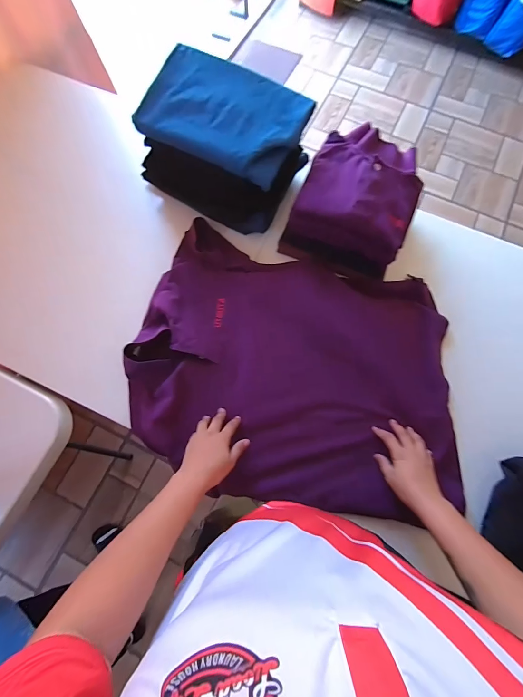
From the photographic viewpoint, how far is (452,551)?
40.8cm

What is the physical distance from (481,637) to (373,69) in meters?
2.672

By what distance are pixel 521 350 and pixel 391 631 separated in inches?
34.93

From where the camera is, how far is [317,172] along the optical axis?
1.995 feet

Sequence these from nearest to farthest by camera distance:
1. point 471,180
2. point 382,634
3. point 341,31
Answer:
point 382,634 → point 471,180 → point 341,31

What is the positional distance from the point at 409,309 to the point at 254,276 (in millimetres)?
341

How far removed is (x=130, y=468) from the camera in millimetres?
1268

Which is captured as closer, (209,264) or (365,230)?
(365,230)

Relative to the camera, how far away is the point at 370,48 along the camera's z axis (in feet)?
6.515

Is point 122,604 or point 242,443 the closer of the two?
point 122,604

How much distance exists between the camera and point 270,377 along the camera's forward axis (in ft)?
2.090

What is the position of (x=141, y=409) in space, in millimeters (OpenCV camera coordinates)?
(-236, 120, 602)

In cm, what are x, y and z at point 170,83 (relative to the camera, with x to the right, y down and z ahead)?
(-17.6, -51.4, 59.3)

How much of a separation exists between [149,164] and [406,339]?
66.7 centimetres

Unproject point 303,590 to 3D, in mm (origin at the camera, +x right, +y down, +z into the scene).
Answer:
(31, 178, 226)

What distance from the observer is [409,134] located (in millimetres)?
1845

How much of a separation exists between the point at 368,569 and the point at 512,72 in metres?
2.905

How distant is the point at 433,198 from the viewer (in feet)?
5.437

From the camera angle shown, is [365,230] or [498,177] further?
[498,177]

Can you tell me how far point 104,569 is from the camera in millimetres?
328

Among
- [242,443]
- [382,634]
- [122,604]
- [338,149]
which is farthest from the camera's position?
[338,149]

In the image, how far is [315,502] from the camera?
587 millimetres

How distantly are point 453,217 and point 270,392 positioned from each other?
161.4 cm
